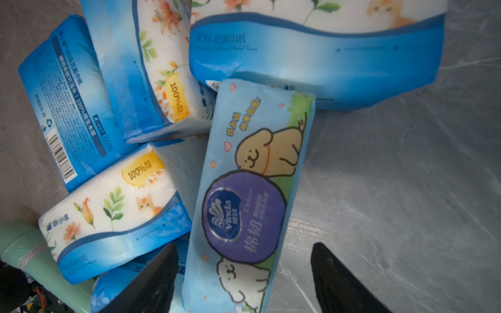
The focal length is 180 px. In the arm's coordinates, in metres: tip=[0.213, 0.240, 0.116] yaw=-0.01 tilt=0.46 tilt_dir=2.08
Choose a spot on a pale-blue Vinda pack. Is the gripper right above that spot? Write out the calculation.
Pale-blue Vinda pack: pixel (244, 190)
Where the gripper would land: (246, 253)
Offset right in the picture ~ -0.001 m
Offset up in the picture ~ 0.032 m
Picture right, in the arm's axes = (cos(yaw), sin(yaw)) = (cos(-0.01), sin(-0.01)) = (1.000, -0.010)
Picture up, in the arm's axes = (-sin(yaw), cos(yaw)) = (0.010, 1.000)
Move = offset right * picture right + offset up * picture up = -0.001 * (1.000, -0.010) + 0.032 * (0.010, 1.000) = (-0.001, 0.032) m
Target = tip + move = (0.213, 0.240) + (-0.001, 0.032) = (0.212, 0.272) m
Distance to move = sqrt((-0.001)**2 + 0.032**2) = 0.032 m
Lined up (within 0.02 m)? 0.032 >= 0.02, so no
